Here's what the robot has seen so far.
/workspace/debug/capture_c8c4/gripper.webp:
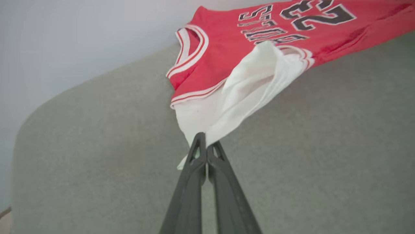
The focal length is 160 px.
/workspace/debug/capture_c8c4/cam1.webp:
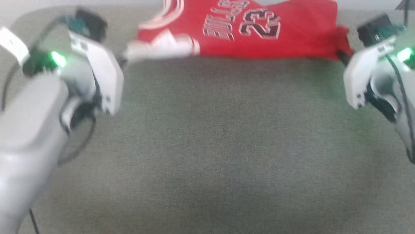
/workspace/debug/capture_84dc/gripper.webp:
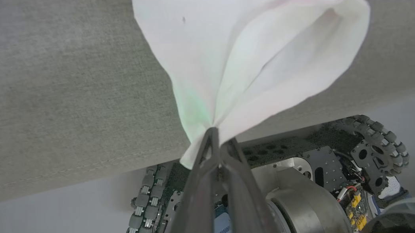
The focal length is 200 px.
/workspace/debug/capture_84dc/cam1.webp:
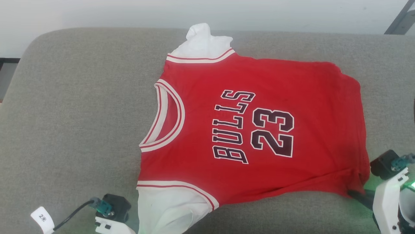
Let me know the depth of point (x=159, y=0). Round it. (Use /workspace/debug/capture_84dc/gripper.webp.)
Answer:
11 cm.
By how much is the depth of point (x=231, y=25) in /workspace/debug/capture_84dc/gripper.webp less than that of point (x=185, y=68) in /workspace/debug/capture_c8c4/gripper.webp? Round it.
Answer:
16 cm.
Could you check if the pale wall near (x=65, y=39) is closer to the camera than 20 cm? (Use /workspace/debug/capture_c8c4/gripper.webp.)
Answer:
Nope.
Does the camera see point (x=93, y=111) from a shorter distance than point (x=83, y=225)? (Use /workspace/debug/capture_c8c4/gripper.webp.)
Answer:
Nope.
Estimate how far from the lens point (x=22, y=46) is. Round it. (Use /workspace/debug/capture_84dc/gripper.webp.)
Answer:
12 cm.
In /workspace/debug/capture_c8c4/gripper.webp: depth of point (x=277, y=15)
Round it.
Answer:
33 cm.
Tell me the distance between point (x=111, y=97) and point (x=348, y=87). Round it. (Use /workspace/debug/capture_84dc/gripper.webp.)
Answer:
19 cm.
